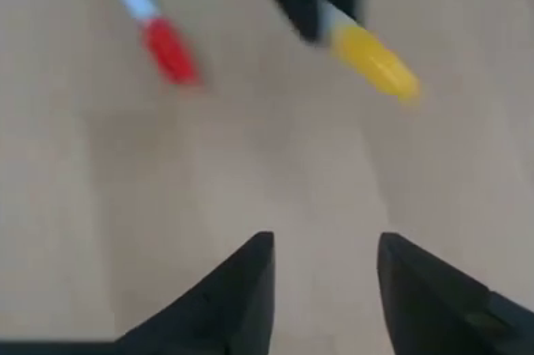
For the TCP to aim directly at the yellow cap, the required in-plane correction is 16 millimeters right and 44 millimeters up.
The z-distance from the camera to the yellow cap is 140 millimeters.
